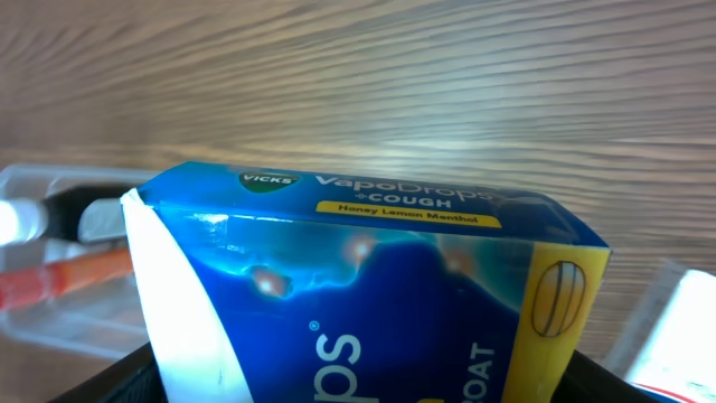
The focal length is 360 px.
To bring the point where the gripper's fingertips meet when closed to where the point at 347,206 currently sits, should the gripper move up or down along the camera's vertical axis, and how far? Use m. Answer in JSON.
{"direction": "up", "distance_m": 0.034}

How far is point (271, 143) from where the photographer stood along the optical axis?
1.074ft

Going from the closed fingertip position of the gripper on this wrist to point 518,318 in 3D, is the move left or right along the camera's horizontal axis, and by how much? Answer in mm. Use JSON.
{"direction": "right", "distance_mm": 28}

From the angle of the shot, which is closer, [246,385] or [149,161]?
[246,385]

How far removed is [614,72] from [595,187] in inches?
3.37

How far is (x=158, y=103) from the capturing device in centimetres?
35.1

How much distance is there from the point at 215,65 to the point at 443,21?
0.678 ft

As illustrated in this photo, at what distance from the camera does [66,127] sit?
1.237ft

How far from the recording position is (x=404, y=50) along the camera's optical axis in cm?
29.8

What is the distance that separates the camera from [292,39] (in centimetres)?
31.8

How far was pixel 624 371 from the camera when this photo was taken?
0.249m

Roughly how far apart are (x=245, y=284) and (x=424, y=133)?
10.16 inches

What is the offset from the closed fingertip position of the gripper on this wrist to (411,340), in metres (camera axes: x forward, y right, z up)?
(-0.032, 0.010, 0.010)

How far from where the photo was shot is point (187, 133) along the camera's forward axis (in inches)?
13.61

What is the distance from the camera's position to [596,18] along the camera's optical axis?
266 mm

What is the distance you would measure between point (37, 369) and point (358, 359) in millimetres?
515

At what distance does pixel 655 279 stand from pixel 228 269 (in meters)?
0.322

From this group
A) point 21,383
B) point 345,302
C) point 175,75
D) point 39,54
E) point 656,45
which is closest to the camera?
point 345,302

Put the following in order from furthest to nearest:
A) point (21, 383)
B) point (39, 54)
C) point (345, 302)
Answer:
point (21, 383) → point (39, 54) → point (345, 302)

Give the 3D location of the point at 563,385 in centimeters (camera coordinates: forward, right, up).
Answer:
(6.4, 3.7, -3.3)

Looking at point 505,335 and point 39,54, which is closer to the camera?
point 505,335

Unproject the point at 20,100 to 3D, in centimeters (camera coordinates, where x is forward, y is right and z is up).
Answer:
(38.8, -36.1, 10.7)

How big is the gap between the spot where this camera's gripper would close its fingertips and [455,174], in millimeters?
222

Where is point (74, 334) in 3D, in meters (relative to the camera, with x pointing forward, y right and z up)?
(0.388, -0.303, -0.145)

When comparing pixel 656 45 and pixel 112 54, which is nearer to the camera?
pixel 656 45

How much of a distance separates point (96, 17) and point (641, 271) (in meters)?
0.538

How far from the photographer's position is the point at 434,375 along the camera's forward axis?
0.065 m
